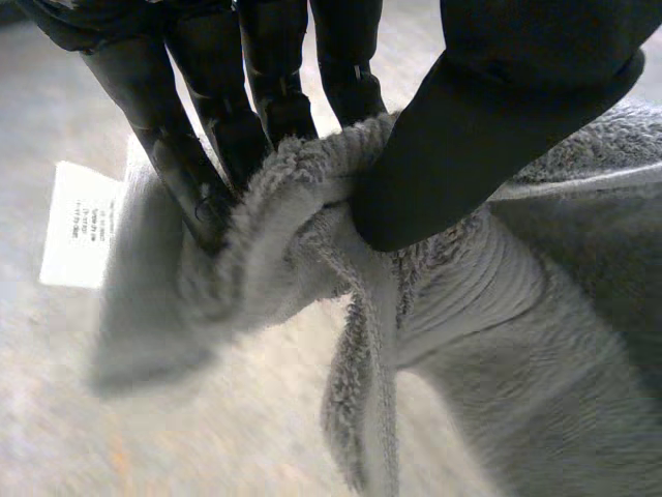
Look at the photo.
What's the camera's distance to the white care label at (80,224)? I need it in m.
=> 0.758m, roughly.
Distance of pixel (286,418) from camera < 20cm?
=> No.
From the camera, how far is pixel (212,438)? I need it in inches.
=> Roughly 21.7in.
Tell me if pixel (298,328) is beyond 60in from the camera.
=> No.
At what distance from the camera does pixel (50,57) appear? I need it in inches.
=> 40.4in, roughly.
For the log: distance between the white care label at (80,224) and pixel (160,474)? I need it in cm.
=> Somewhere around 48.4cm.
